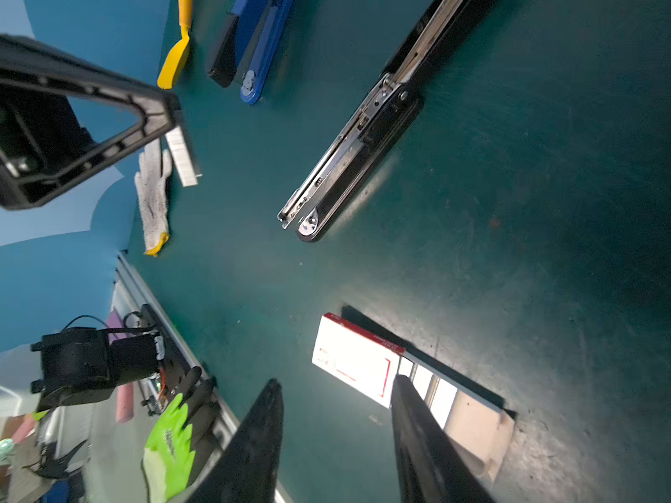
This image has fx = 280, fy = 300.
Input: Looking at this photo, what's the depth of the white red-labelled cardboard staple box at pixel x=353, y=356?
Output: About 0.220 metres.
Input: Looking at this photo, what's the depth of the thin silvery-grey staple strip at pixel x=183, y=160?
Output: About 0.153 metres.
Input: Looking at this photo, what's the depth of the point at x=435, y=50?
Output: About 0.182 metres.
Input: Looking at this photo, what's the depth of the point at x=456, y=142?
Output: About 0.190 metres.
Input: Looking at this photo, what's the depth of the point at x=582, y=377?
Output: About 0.152 metres.
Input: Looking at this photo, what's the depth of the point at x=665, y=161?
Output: About 0.131 metres.
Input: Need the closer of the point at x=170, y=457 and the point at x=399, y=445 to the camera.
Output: The point at x=399, y=445, by the look of it.
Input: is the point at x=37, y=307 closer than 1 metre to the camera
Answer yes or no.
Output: Yes
